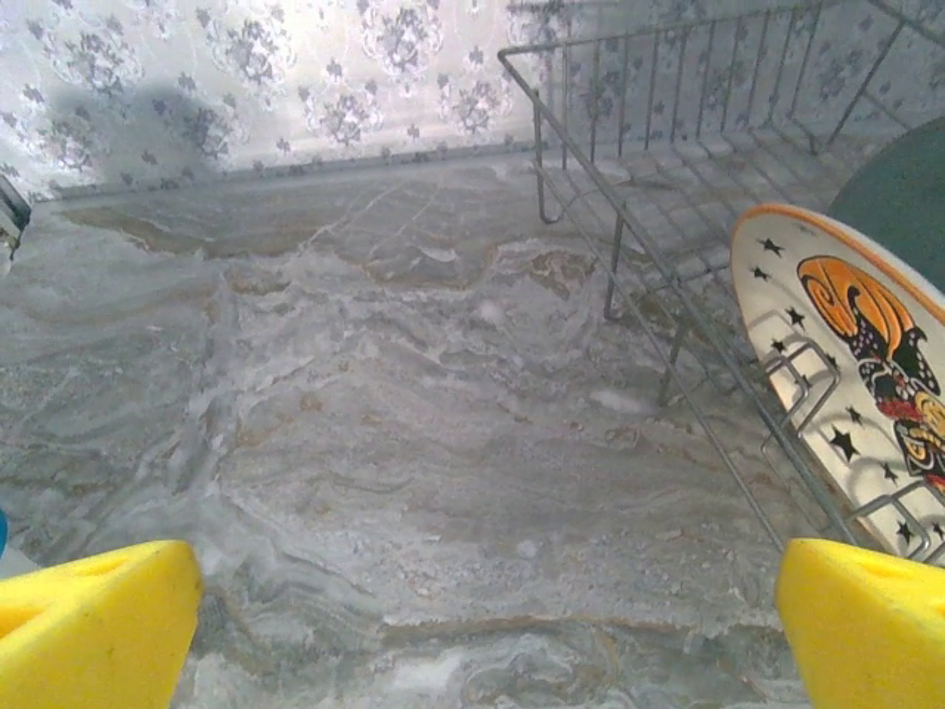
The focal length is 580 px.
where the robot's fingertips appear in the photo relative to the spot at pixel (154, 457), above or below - below
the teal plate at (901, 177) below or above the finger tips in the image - above
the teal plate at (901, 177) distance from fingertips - 28.4 centimetres
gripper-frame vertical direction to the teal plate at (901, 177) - up
